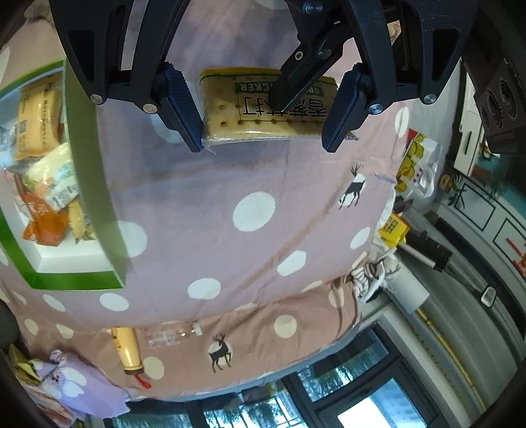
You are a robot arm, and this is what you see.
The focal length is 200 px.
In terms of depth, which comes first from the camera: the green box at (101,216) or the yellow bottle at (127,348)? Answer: The green box
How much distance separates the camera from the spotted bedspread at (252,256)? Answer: ~36.3 cm
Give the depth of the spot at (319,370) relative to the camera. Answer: ~85.9 cm
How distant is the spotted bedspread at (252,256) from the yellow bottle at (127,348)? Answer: ~42.9 cm
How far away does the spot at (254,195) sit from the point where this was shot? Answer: ~29.3 cm
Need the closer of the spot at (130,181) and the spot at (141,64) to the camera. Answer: The spot at (141,64)
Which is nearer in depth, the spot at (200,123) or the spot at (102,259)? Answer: The spot at (200,123)
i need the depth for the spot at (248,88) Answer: ~10.8 cm
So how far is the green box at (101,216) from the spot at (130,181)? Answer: ~5.8 cm
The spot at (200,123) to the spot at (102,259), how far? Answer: ~27.7 cm
